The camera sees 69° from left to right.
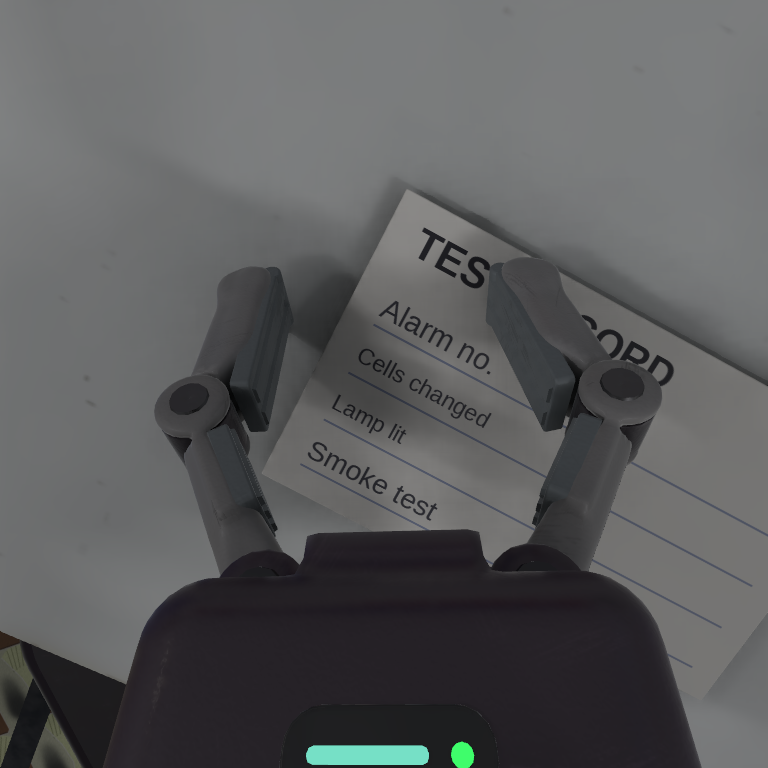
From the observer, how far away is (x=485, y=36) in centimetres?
12.3

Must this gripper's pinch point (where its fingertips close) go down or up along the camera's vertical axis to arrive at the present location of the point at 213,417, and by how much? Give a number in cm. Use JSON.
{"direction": "down", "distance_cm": 2.2}

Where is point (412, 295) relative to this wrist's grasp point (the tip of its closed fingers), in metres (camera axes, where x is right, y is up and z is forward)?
(0.004, 0.004, 0.008)

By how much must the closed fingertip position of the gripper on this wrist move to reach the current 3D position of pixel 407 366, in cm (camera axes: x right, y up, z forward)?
(0.3, -1.2, 1.1)

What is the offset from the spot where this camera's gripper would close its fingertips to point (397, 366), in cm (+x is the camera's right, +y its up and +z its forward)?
(0.0, -1.2, 1.1)

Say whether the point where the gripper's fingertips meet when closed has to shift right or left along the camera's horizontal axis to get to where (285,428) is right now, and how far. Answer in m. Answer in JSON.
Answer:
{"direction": "left", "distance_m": 0.027}

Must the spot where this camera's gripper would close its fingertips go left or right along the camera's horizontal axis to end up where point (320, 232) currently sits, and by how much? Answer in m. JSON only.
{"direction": "left", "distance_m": 0.018}

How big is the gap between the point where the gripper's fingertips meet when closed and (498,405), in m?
0.034

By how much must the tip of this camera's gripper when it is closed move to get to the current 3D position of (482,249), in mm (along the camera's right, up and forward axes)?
(19, 14, 5)

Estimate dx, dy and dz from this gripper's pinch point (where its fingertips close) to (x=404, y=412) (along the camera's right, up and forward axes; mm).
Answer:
(2, -23, 13)

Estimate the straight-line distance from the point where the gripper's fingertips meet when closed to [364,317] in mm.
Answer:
12

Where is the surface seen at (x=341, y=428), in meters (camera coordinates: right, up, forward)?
(-0.010, -0.011, 0.134)

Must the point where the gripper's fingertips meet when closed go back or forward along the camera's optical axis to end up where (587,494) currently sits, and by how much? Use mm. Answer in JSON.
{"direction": "back", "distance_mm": 40}

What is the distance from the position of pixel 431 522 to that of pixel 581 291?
6.5 cm

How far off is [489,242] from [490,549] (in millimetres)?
74

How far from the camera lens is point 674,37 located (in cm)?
12.2

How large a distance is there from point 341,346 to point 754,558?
0.113m

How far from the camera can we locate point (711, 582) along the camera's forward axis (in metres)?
0.136

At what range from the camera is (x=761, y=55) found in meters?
0.122

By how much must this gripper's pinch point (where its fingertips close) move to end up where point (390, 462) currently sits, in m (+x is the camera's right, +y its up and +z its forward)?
(-0.001, -0.035, 0.016)
